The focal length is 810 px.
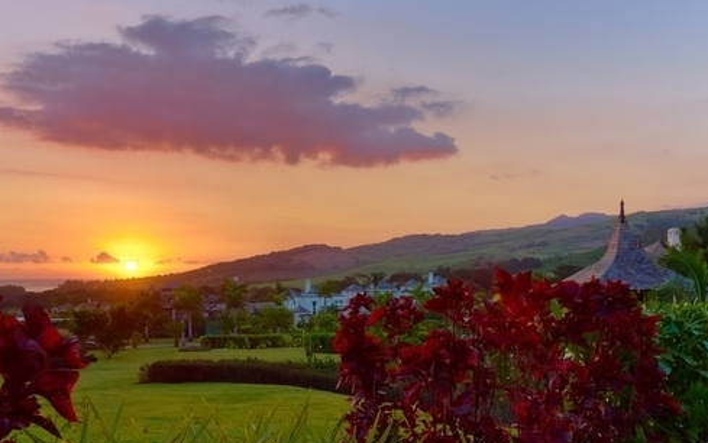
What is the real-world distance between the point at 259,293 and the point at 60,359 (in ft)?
119

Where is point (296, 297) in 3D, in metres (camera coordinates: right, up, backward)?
(-4.00, -5.25, -55.91)

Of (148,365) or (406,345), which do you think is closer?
(406,345)

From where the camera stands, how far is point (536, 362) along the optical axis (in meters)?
3.32

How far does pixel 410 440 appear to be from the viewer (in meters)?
3.27

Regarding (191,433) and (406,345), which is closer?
(191,433)

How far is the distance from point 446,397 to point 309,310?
145ft

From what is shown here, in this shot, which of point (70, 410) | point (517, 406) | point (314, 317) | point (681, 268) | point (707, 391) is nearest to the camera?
point (70, 410)

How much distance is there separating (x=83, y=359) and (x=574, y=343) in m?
2.60

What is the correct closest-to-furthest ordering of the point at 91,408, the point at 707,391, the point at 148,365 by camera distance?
1. the point at 91,408
2. the point at 707,391
3. the point at 148,365

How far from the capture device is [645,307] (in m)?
4.23

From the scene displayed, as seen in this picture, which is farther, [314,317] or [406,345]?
[314,317]

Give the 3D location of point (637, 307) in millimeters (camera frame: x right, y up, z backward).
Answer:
(1202, -367, -3518)

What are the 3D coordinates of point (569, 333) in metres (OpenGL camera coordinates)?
(0.89, -0.46, -3.41)

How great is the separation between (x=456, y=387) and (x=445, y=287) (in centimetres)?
45

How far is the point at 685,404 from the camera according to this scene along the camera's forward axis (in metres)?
3.90

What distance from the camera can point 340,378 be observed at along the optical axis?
11.3ft

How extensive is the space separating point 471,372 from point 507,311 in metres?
0.29

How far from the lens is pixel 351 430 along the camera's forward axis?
320 centimetres

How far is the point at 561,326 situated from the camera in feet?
11.2

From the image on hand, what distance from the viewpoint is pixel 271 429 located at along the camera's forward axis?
2.74 metres

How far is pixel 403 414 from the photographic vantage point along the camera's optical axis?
335cm

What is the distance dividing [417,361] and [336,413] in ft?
21.3
